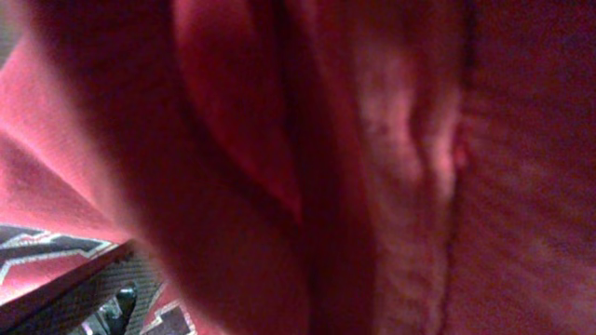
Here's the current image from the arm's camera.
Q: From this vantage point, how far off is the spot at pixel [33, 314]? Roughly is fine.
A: roughly 2 inches
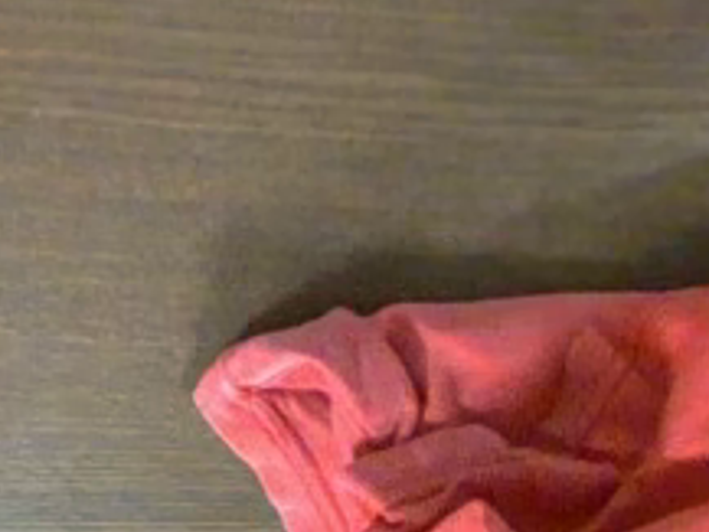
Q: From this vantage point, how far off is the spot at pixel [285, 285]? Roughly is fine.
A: roughly 15 inches
